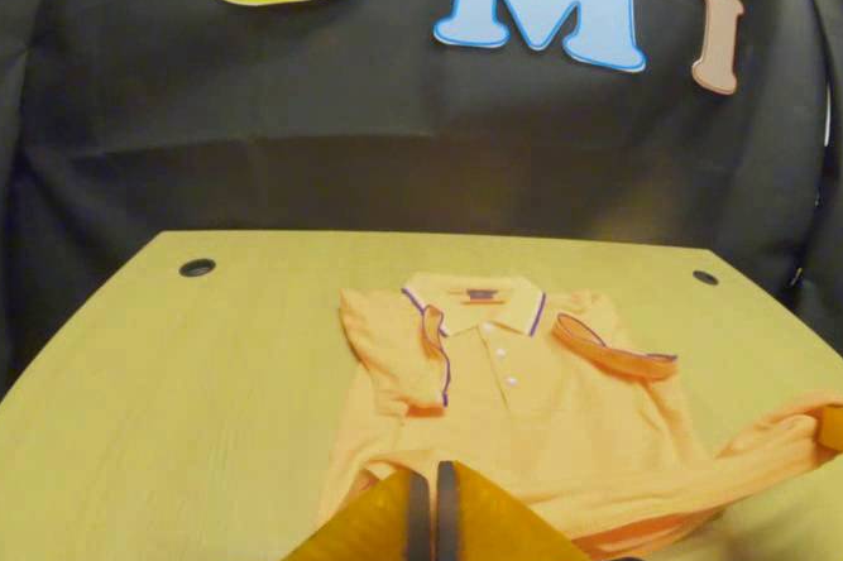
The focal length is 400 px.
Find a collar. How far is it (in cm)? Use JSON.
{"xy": [432, 288], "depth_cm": 52.6}
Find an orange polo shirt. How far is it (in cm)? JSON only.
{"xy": [511, 387], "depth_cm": 37.4}
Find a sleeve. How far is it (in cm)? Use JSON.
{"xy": [398, 351], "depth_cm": 39.2}
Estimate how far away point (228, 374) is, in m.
0.361
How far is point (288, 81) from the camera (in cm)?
58.4
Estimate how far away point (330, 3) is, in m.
0.522
